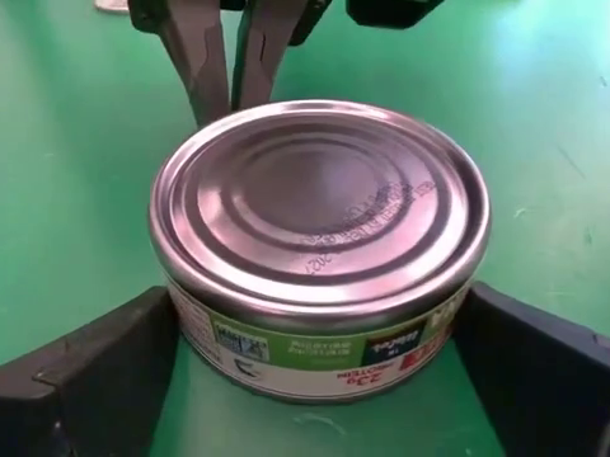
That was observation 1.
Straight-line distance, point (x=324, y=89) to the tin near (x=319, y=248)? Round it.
approx. 16 centimeters
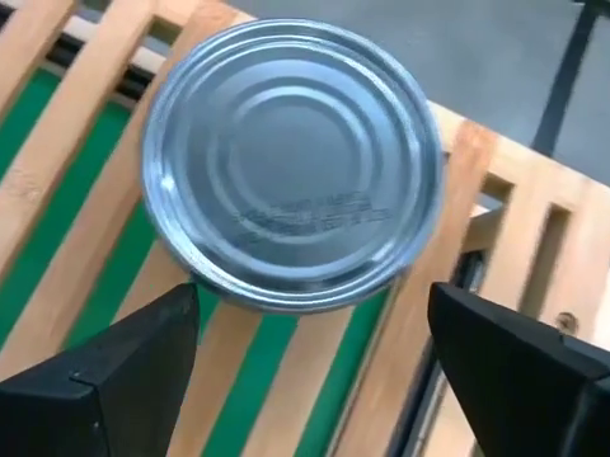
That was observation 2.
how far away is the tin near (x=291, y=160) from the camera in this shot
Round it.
approx. 11 centimeters
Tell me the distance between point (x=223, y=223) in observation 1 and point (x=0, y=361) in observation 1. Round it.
approx. 8 centimeters
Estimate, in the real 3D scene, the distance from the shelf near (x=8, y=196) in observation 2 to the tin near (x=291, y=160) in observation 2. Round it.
approx. 9 centimeters
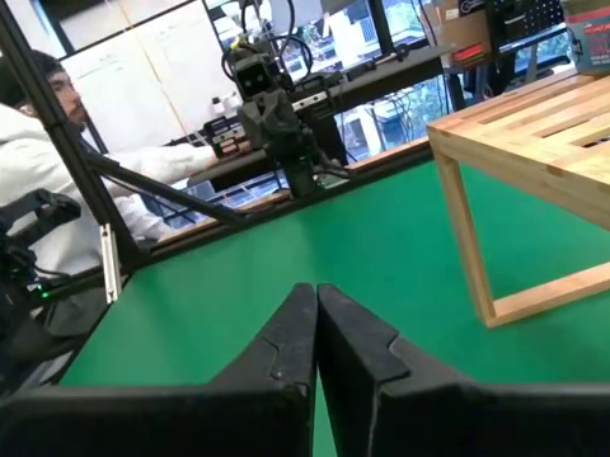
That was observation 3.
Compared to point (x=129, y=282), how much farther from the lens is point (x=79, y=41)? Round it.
approx. 184 centimeters
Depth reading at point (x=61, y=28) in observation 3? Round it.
approx. 253 centimeters
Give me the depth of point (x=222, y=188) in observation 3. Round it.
approx. 109 centimeters
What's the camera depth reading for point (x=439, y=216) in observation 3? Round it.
approx. 55 centimeters
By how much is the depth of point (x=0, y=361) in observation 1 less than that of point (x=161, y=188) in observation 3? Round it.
63 centimeters
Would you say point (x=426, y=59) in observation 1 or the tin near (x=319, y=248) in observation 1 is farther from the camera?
point (x=426, y=59) in observation 1
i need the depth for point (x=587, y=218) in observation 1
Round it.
approx. 14 centimeters
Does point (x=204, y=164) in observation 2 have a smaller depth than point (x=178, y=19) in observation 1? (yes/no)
yes
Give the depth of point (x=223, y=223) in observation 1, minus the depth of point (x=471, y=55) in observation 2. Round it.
-125 centimeters
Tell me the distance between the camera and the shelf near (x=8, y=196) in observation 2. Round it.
approx. 13 centimeters
